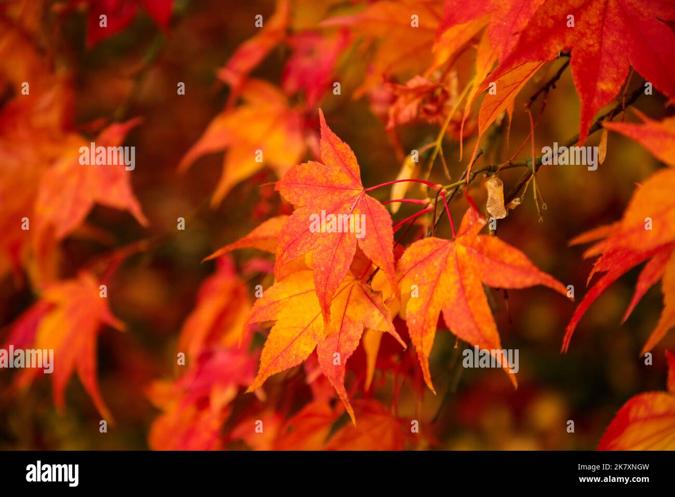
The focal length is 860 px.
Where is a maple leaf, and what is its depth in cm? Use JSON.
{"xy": [329, 200], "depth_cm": 30.7}
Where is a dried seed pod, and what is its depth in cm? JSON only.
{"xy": [495, 197], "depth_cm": 29.4}
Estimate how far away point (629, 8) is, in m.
0.291
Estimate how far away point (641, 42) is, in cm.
28.8
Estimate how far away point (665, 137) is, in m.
0.268
